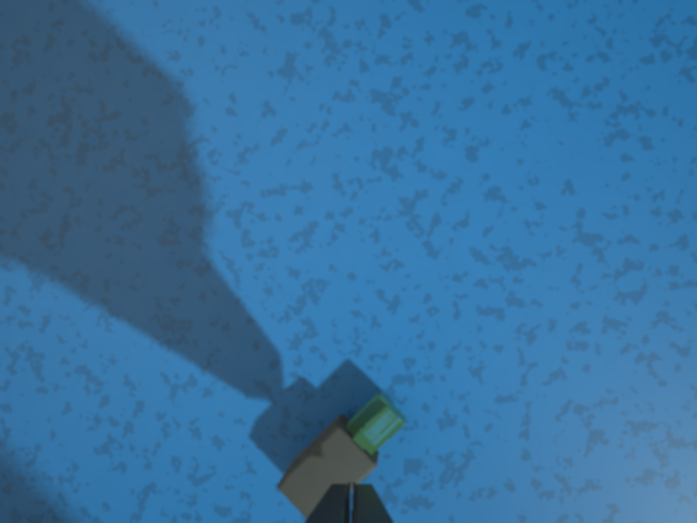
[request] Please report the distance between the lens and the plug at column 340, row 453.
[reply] ~16.3 centimeters
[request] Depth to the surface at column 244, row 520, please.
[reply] ~18.1 centimeters
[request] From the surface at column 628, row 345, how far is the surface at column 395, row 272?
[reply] ~7.7 centimeters
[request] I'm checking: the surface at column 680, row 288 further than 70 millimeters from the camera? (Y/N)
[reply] Y
